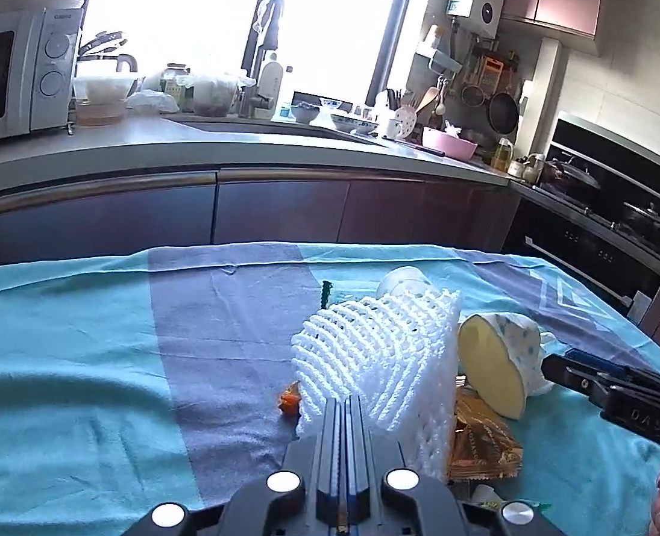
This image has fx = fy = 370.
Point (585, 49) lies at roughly 1428 mm from the camera.
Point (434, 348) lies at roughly 161 mm from the camera.
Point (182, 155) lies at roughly 560 mm from the camera.
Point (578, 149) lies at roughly 1592 mm from the camera.
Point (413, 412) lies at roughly 135 mm from the camera.
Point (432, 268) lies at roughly 485 mm from the camera.
